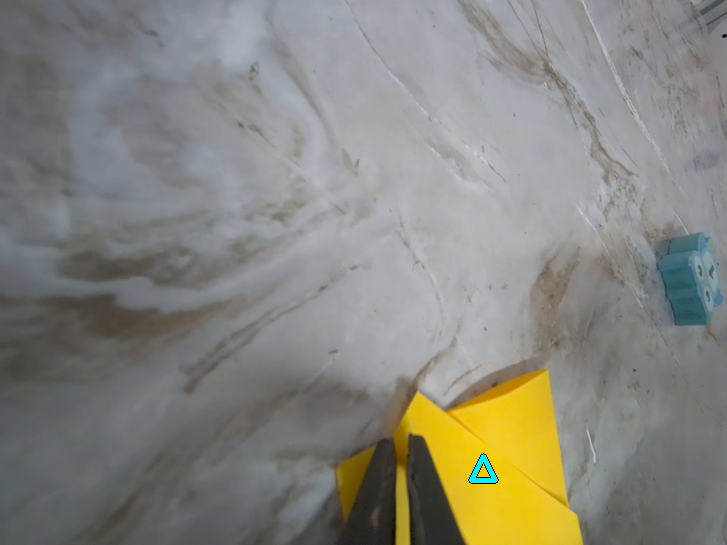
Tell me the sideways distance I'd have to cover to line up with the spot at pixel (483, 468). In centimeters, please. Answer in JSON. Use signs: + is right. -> {"right_cm": 3.1}
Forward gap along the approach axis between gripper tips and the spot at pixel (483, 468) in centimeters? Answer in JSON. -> {"answer_cm": 1.1}
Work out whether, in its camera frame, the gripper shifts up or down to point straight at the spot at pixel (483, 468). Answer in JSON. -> {"answer": "down"}
